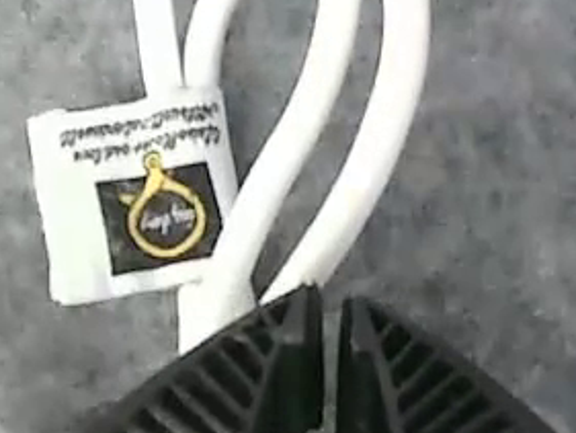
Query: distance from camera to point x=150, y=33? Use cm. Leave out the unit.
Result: 14.5
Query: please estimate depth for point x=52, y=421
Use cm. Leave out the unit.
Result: 14.8
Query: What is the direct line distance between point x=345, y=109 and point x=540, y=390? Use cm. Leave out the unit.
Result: 5.0
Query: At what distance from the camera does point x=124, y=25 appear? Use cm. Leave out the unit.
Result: 14.8
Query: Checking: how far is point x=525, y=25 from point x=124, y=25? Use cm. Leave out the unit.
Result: 6.3
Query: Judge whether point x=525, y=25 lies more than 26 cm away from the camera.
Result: No.
